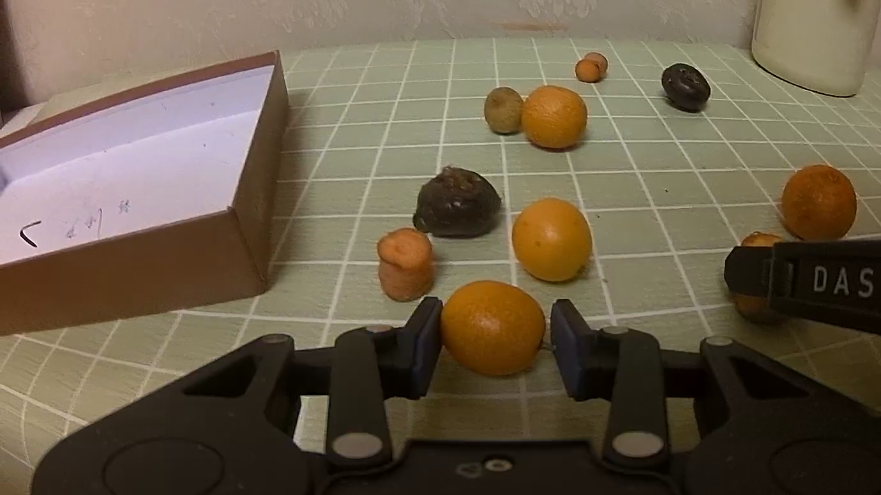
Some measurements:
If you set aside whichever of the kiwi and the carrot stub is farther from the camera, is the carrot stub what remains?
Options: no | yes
yes
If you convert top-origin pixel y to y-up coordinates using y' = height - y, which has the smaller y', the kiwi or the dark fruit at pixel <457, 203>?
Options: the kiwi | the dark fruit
the dark fruit
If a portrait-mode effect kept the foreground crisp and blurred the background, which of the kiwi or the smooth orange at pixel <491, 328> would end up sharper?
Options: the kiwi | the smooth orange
the smooth orange
